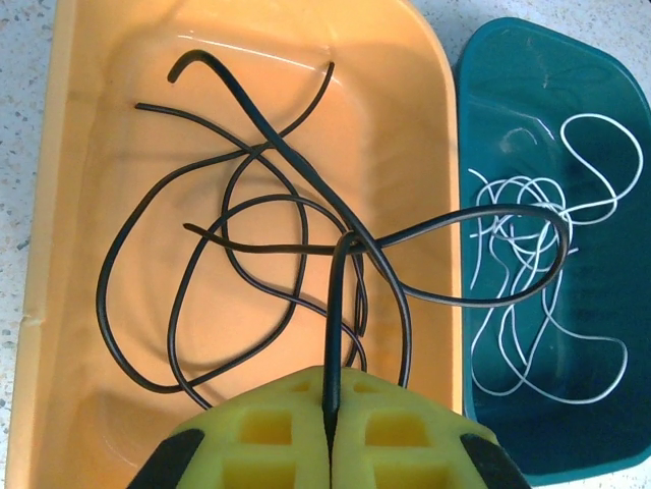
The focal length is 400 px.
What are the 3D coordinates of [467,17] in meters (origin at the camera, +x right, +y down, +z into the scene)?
(0.107, -0.170, 0.295)

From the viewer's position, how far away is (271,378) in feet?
0.669

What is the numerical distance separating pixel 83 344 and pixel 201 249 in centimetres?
6.3

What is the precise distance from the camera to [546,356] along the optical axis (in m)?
0.283

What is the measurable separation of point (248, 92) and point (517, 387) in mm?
253

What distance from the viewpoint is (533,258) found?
28.5 cm

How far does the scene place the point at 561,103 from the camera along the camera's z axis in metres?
0.281

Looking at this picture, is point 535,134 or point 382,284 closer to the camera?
point 382,284

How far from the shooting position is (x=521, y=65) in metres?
0.248

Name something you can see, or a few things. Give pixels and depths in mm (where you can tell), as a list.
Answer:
- yellow tray (407, 122): 214 mm
- black cable (332, 306)
- teal tray (529, 82): 264 mm

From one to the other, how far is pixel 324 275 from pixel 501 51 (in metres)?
0.168

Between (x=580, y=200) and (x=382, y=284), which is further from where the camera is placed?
(x=580, y=200)

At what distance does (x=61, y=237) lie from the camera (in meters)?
0.125

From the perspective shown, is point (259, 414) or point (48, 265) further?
point (48, 265)

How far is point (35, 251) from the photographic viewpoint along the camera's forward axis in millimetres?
115

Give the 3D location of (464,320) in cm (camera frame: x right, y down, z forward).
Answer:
(6.4, 3.5, 18.1)

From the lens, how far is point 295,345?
21.1cm

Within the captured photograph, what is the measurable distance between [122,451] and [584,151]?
34.3 cm
